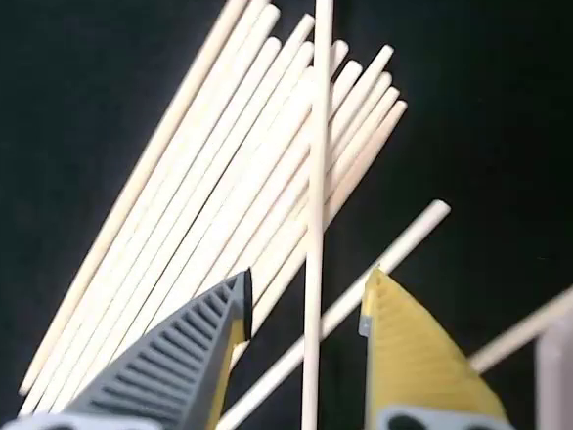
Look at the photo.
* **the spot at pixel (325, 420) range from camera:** 17.9 cm.
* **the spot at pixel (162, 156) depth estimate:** 16.7 cm.
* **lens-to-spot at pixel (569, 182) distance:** 16.2 cm.
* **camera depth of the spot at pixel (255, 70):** 16.2 cm.
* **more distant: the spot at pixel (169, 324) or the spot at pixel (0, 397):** The spot at pixel (0, 397).
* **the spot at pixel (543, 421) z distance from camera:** 17.3 cm.
